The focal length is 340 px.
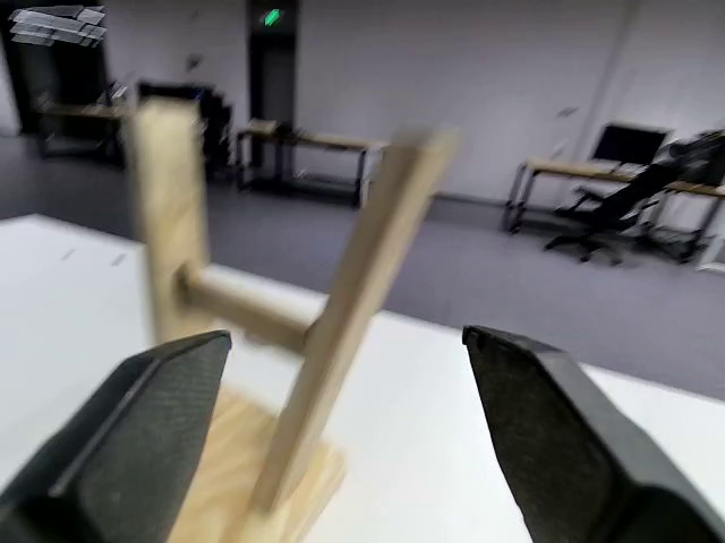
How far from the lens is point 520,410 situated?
7.2 cm

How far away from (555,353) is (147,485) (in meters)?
0.082

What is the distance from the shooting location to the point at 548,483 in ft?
0.210

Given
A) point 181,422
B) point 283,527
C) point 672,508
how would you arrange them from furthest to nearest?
point 283,527
point 181,422
point 672,508

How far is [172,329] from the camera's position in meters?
0.206

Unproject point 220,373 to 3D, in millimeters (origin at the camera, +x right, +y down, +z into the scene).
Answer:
(-39, 21, 96)

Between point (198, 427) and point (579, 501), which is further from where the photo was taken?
point (198, 427)

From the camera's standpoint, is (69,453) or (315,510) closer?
(69,453)

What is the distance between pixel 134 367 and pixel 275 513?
19.9 centimetres

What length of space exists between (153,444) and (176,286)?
0.514 ft

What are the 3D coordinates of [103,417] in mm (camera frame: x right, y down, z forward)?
(-42, 20, 56)

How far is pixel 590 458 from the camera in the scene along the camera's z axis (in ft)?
0.182

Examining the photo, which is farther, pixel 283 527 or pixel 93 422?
pixel 283 527

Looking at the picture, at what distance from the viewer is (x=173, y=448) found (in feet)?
0.232

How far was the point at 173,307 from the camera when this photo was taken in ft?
0.665

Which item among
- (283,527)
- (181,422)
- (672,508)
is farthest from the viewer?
(283,527)

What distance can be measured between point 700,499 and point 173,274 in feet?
0.720

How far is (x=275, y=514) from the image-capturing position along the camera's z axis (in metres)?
0.221

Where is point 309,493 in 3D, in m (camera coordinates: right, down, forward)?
(-0.034, 0.137, 0.240)

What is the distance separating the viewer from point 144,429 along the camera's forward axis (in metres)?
0.062

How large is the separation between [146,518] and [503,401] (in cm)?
7.5

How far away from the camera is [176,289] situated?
20.2cm
